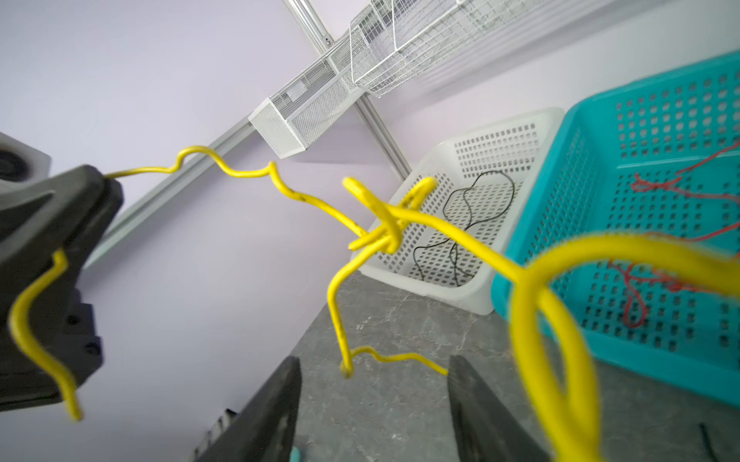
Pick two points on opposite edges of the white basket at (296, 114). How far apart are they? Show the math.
Physical span ≈ 22.0 cm
Edge pixels: (265, 140), (349, 72)
Span in pixels = √((349 − 265)² + (140 − 72)²) = 108 px
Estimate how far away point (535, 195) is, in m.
0.307
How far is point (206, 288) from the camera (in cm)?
53.4
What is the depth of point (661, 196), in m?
0.321
